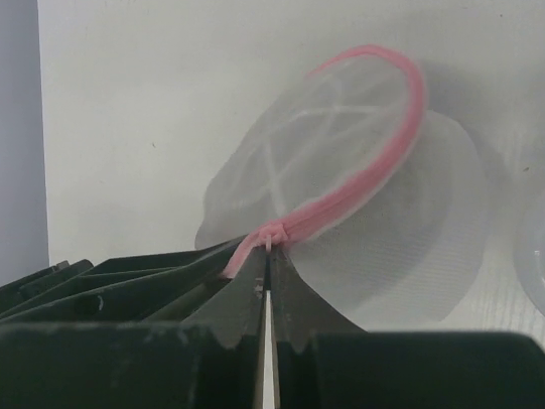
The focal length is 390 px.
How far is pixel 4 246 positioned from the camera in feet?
2.27

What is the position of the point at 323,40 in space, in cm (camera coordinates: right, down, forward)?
(4.3, -13.8, 33.2)

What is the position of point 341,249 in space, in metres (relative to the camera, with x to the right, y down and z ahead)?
(0.059, 0.039, 0.340)

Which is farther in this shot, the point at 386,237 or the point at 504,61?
the point at 386,237

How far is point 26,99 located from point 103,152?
0.923ft

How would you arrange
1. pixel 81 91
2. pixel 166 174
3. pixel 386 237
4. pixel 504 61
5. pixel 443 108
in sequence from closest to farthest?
pixel 504 61
pixel 443 108
pixel 386 237
pixel 166 174
pixel 81 91

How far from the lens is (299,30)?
13.57 inches

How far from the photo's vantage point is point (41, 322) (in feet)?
0.40

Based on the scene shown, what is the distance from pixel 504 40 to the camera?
0.838 feet

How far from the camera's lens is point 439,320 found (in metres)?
0.29

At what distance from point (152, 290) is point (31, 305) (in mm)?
40

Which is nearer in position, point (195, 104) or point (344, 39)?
point (344, 39)

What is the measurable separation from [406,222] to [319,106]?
119mm

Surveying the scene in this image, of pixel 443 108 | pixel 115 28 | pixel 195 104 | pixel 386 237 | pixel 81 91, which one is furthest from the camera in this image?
pixel 81 91

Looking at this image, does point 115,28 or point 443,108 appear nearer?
point 443,108

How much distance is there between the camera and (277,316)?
0.271 ft

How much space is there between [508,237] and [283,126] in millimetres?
198

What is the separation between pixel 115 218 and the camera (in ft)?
1.76

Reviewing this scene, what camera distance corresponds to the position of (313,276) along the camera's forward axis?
0.36 m

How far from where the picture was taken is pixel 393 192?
309 millimetres

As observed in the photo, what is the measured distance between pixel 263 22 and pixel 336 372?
38.2 centimetres

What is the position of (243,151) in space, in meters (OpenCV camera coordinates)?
(-0.029, -0.052, 0.389)

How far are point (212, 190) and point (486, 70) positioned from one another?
0.27 m
